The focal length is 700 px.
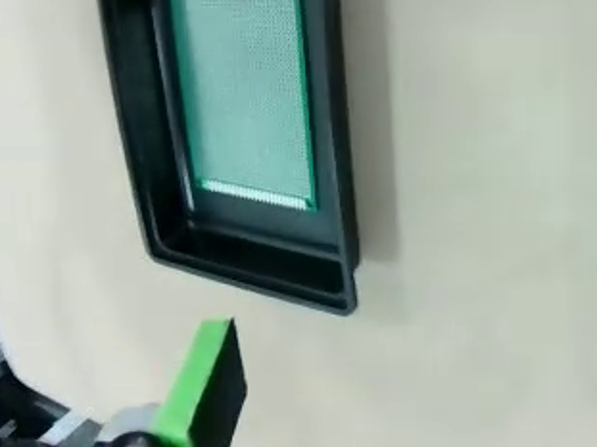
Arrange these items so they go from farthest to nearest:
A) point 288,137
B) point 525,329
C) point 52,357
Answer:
point 52,357 > point 288,137 > point 525,329

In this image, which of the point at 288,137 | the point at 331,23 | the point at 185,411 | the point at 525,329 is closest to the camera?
the point at 185,411

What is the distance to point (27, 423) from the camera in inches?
91.41

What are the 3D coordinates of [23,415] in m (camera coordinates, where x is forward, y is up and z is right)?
(2.310, -0.701, -1.006)

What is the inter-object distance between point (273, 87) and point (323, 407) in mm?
202

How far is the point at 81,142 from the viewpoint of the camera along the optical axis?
437mm

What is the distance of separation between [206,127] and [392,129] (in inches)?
4.37

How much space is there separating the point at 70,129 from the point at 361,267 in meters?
0.22

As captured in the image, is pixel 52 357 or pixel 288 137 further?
pixel 52 357

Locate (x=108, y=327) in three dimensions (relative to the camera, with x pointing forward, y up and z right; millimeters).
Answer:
(519, -81, -148)

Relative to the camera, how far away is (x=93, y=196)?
454mm

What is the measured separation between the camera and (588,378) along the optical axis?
303 mm

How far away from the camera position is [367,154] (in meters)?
0.32

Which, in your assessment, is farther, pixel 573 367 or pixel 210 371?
pixel 573 367

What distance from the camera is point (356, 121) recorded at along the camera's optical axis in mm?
312

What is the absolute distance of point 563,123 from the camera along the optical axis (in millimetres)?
256

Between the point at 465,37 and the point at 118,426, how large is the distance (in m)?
0.21

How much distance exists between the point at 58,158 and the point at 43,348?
0.760 ft

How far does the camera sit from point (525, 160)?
273mm

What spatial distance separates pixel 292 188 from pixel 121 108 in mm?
100

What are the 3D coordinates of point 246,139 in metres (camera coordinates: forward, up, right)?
(0.352, 0.043, -0.027)

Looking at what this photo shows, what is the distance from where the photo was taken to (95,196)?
0.45m

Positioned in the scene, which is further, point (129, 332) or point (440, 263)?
point (129, 332)
